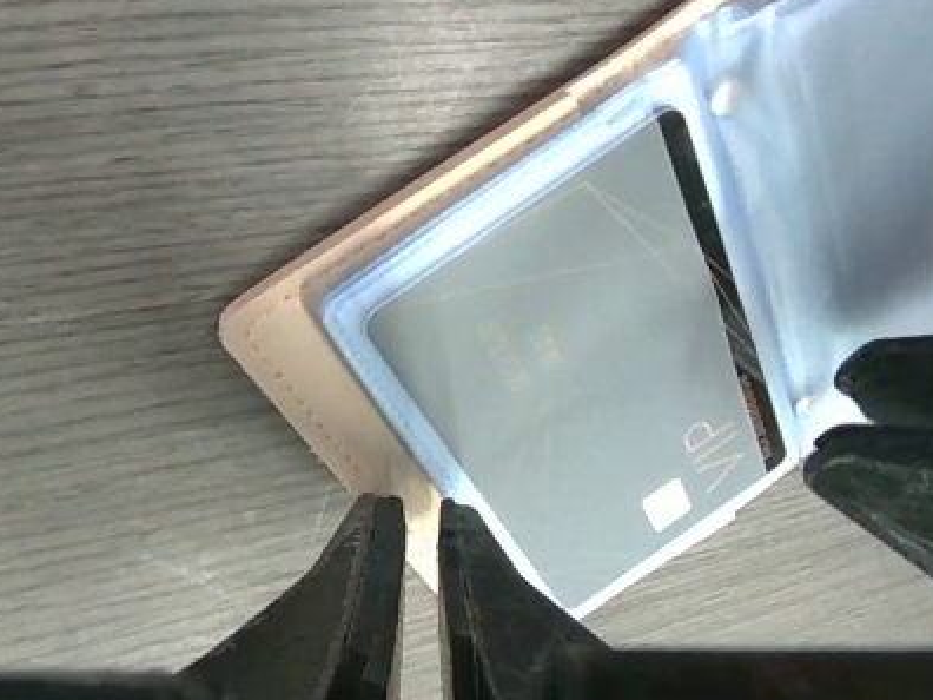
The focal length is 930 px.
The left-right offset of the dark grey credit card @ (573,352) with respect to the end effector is 25 mm right.
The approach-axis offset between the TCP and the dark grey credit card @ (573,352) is 21 mm.
